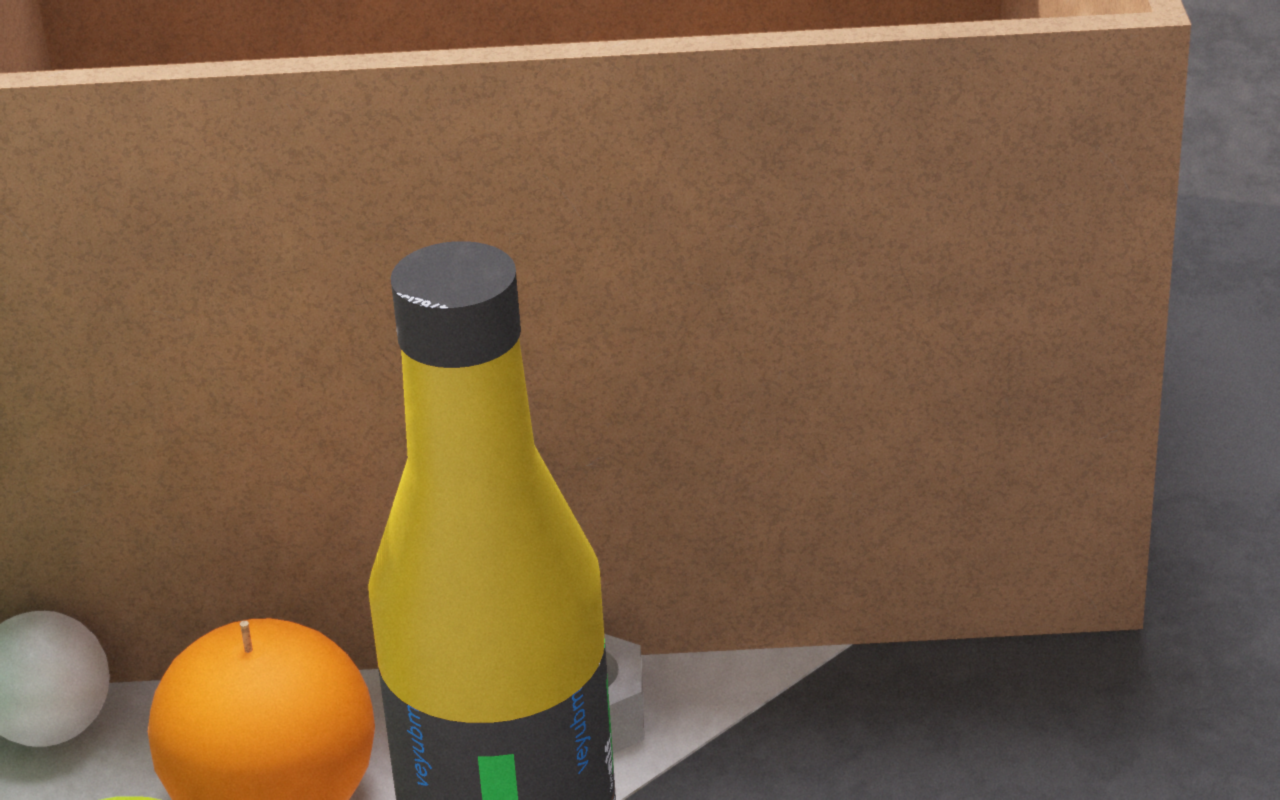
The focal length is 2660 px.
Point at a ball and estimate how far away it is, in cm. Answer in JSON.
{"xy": [49, 678], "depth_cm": 82.5}
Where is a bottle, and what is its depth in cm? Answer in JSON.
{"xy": [483, 562], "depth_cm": 65.8}
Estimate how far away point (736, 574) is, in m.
0.855
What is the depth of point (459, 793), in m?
0.693
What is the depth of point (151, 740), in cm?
79.2
